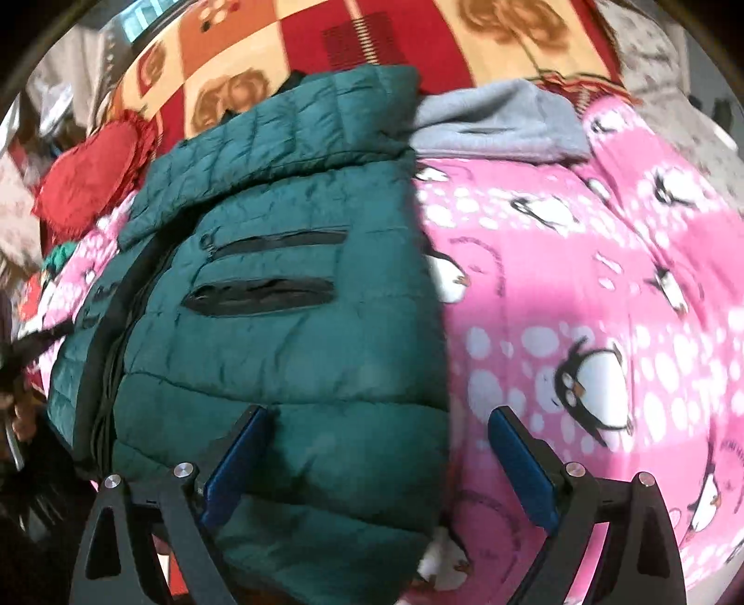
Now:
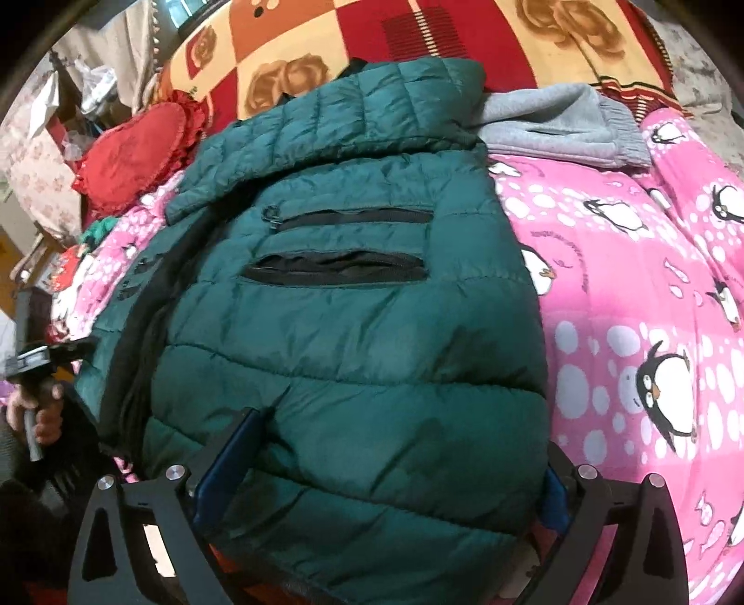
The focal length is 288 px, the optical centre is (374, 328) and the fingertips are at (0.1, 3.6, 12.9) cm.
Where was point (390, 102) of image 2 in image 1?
[320, 117]
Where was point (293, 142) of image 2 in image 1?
[229, 166]
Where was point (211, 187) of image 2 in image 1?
[157, 214]
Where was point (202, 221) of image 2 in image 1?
[148, 252]
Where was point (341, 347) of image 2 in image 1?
[261, 371]
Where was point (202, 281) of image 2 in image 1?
[150, 312]
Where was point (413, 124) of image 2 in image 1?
[340, 139]
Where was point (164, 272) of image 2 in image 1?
[118, 302]
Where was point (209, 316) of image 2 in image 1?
[156, 345]
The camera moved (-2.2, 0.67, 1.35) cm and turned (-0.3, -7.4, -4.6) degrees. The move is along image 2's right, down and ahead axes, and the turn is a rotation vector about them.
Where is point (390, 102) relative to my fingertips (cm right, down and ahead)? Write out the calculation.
Match in image 1: (320, 117)
Lens distortion: too large to triangulate
Estimated depth ≈ 20.8 cm
Right of the camera ≈ 1.6 cm
Down from the camera ≈ -21.3 cm
From the fingertips = (right, down, depth) - fingertips = (1.6, -21.3, 20.8) - (0.1, 3.6, 12.9) = (1.5, -24.9, 7.9) cm
Between the fingers? no
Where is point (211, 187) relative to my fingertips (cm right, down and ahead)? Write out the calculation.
Match in image 1: (157, 214)
Lens distortion: too large to triangulate
Estimated depth ≈ 23.5 cm
Right of the camera ≈ -16.8 cm
Down from the camera ≈ -14.6 cm
From the fingertips = (right, down, depth) - fingertips = (-16.8, -14.6, 23.5) - (0.1, 3.6, 12.9) = (-16.9, -18.2, 10.6) cm
Between the fingers? no
